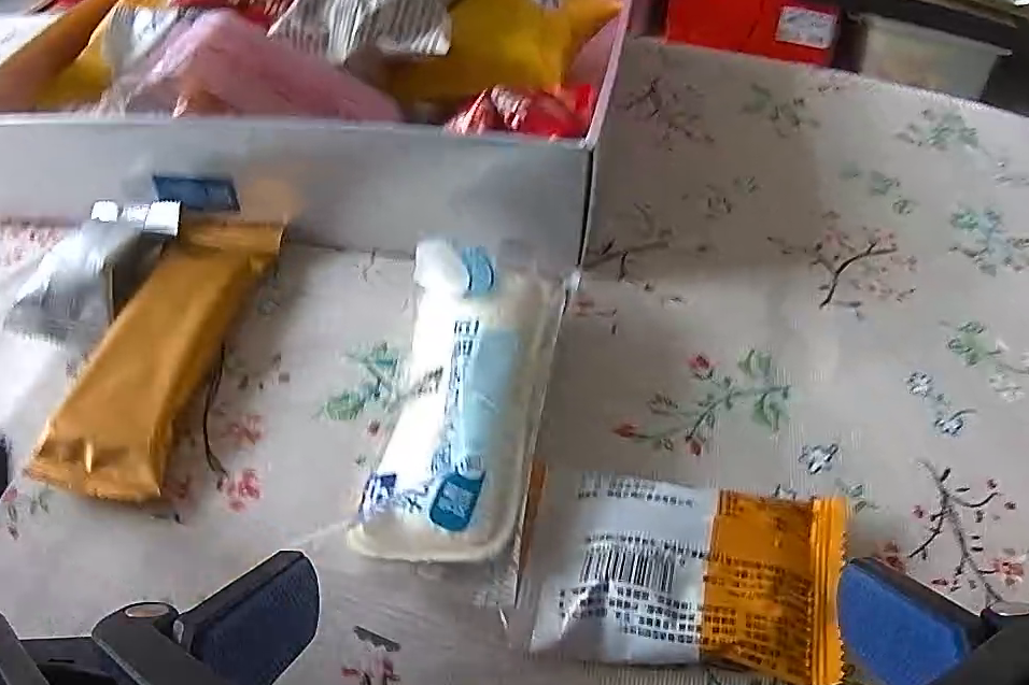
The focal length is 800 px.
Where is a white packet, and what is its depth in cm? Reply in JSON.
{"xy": [448, 486], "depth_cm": 16.0}
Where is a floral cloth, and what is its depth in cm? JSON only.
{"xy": [902, 302], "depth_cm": 24.9}
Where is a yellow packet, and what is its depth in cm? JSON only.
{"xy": [107, 438], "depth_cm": 17.2}
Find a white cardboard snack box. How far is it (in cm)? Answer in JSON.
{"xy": [346, 185], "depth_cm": 22.1}
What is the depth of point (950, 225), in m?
0.28
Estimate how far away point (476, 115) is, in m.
0.23
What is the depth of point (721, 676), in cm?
16.0
